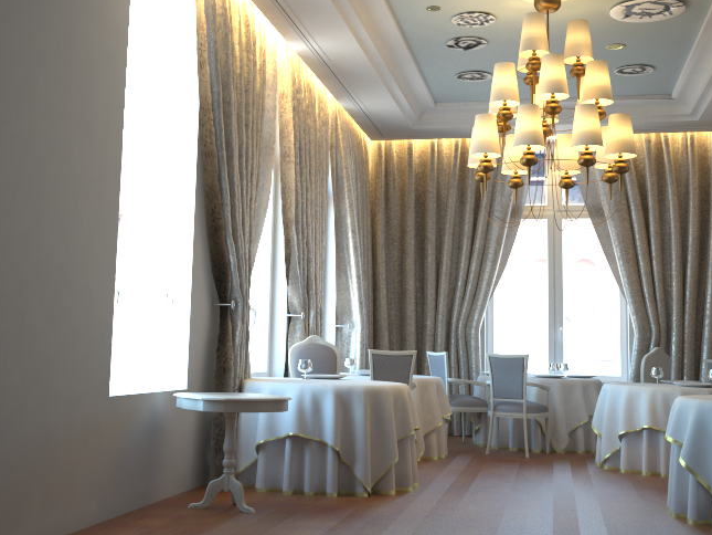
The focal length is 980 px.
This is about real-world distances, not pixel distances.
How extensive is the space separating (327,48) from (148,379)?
391 centimetres

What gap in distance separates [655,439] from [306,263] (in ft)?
12.6

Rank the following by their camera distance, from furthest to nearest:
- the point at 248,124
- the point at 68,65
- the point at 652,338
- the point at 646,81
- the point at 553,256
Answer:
the point at 553,256 → the point at 652,338 → the point at 646,81 → the point at 248,124 → the point at 68,65

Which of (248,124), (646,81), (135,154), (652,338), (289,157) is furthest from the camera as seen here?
(652,338)

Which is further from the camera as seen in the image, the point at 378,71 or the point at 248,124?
the point at 378,71

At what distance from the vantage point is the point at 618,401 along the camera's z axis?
10022 millimetres

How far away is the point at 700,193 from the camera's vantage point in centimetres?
1319

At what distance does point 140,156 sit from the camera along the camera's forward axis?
7739mm

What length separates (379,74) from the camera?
10.6m

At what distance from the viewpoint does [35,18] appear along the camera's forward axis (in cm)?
518

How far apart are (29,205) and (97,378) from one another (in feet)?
4.37

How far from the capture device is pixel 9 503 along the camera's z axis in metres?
5.02

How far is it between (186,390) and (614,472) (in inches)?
179

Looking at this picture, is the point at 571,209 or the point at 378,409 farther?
the point at 571,209

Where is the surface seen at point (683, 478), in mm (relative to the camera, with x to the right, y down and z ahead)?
(2309, 1479, 7194)

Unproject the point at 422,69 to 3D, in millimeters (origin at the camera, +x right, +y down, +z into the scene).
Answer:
(761, -2284, 11237)

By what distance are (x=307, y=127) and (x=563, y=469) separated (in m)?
4.33

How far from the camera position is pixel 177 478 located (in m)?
7.32

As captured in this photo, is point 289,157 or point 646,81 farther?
point 646,81

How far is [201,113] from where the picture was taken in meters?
7.66

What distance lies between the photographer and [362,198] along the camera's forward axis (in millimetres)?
13108

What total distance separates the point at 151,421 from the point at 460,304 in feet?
23.7

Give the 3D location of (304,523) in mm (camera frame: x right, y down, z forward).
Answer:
(-335, 1622, 6330)
